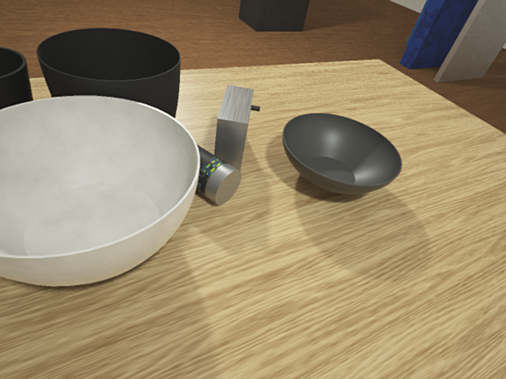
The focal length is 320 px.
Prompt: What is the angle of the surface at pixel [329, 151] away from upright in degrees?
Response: 55 degrees

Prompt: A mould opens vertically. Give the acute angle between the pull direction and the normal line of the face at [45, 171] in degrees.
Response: 55 degrees

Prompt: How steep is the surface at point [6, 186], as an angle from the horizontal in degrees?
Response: 61 degrees

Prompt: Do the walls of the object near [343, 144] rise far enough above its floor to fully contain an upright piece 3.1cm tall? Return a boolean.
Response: True

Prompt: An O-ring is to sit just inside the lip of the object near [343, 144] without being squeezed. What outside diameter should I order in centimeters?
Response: 14.7cm

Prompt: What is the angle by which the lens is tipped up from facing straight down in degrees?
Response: 47 degrees

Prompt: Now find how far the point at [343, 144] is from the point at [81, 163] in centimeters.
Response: 33.5cm

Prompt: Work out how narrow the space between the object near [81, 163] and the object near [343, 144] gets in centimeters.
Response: 12.0cm

